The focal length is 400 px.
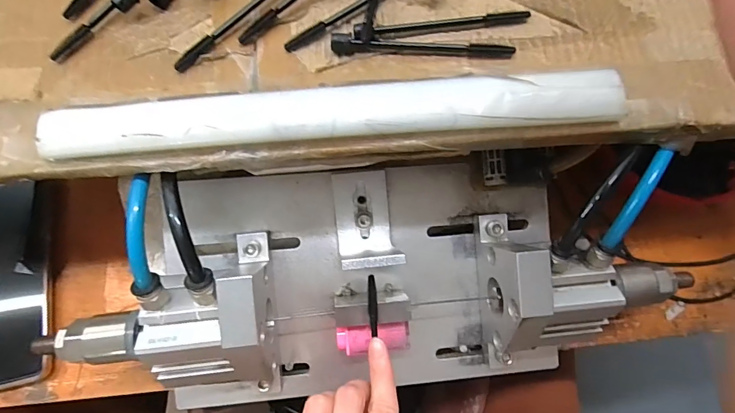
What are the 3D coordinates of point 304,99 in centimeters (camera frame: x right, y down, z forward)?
(-3.2, -5.3, 20.0)

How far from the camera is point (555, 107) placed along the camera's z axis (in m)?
0.203

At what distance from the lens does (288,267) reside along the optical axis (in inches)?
11.12

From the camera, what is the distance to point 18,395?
0.292 metres

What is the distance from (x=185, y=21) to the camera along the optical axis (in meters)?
0.229

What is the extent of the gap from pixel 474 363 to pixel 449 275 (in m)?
0.067

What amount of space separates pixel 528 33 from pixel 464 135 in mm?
75

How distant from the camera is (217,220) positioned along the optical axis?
0.282 meters

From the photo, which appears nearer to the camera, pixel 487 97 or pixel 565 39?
pixel 487 97

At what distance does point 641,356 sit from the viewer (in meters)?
0.640

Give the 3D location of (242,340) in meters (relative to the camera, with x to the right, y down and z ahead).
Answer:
(-0.067, 0.072, 0.214)

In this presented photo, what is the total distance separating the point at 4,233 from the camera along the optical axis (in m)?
0.399

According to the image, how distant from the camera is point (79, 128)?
0.649 ft

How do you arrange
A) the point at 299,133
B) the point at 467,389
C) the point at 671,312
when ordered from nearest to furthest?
the point at 299,133 → the point at 671,312 → the point at 467,389

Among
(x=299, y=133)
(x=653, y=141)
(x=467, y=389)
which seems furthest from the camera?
(x=467, y=389)

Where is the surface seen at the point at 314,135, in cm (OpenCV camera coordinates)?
(-2.7, -3.5, 19.9)

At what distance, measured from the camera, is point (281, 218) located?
286mm

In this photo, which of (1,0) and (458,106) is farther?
(1,0)

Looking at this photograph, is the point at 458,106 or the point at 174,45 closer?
the point at 458,106

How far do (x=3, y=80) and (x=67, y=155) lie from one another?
0.070 meters

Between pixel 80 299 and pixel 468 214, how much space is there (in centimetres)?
30.7

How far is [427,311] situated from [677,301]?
0.702 ft

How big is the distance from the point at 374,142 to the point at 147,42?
0.142 m
